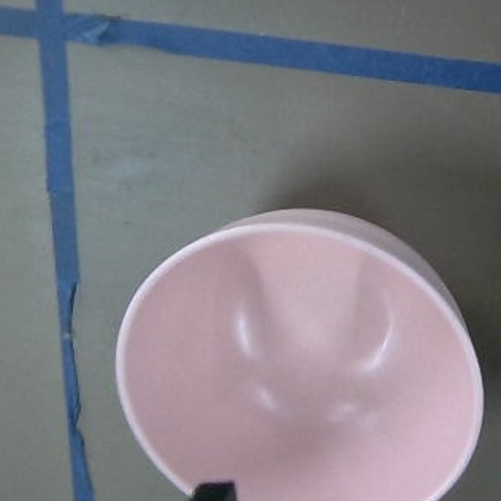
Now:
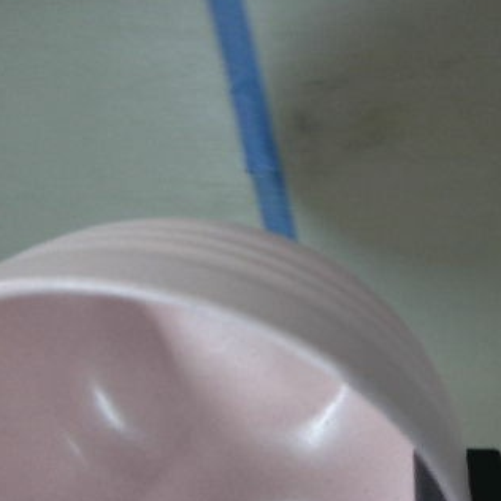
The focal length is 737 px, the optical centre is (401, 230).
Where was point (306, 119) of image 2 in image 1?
[99, 158]
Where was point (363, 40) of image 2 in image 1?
[148, 108]
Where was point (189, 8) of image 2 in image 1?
[26, 65]
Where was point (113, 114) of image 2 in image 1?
out of view
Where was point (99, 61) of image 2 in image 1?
out of view
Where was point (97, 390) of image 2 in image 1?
out of view
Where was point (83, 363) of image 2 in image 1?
out of view
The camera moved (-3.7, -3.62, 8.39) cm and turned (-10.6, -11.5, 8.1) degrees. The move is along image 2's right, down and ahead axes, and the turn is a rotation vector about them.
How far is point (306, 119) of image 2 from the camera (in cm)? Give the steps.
In image 1: (99, 158)
Lens distortion: small
With the camera's turn undone = (99, 158) rotated by (10.6, 11.5, -8.1) degrees = (238, 57)
Disparity in x = 238 − 306 = -68 px
Pixels from centre = 238 − 401 = -163 px
Depth = (focal length × move right − pixels from centre × move ahead) ÷ disparity = (737 × (-3.7) − (-163) × 8.39) ÷ (-68) = (-2726.9 − (-1367.57)) ÷ (-68) = -1359.33 ÷ (-68) = 20.0 cm
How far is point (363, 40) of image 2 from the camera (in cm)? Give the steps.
In image 1: (148, 108)
Lens distortion: small
With the camera's turn undone = (148, 108) rotated by (10.6, 11.5, -8.1) degrees = (273, -1)
Disparity in x = 273 − 363 = -90 px
Pixels from centre = 273 − 401 = -128 px
Depth = (focal length × move right − pixels from centre × move ahead) ÷ disparity = (737 × (-3.7) − (-128) × 8.39) ÷ (-90) = (-2726.9 − (-1073.92)) ÷ (-90) = -1652.98 ÷ (-90) = 18.4 cm
